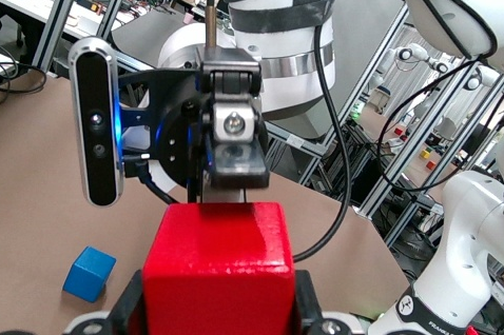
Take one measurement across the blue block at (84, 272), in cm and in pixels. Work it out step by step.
True size ≈ 5.2 cm
Opposite edges: (71, 265), (104, 282)
Size in pixels = √((104 - 71)² + (282 - 265)²) = 37 px
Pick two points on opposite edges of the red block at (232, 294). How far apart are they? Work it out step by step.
True size ≈ 4.9 cm
Opposite edges: (143, 294), (293, 294)
Size in pixels = 293 - 143 = 150 px
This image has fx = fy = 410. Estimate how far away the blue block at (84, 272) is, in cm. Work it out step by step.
Distance = focal length × true size / size in pixels = 410 × 5.2 / 37 = 57.6 cm
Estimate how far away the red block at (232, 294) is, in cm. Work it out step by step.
Distance = focal length × true size / size in pixels = 410 × 4.9 / 150 = 13.4 cm
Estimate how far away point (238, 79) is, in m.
0.160
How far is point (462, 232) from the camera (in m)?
0.740
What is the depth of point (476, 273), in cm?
73.0
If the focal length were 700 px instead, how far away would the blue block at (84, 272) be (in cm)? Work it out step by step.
Distance = focal length × true size / size in pixels = 700 × 5.2 / 37 = 98.4 cm
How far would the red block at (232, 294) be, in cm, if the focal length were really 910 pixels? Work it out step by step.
Distance = focal length × true size / size in pixels = 910 × 4.9 / 150 = 29.7 cm
